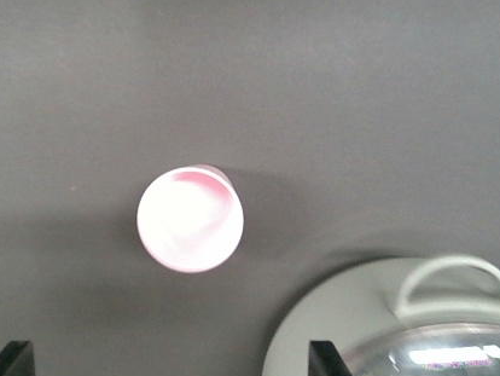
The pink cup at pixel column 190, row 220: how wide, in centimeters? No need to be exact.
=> Something like 8 cm.
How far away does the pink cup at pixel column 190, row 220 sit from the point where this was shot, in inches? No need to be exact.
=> Its depth is about 16 in.
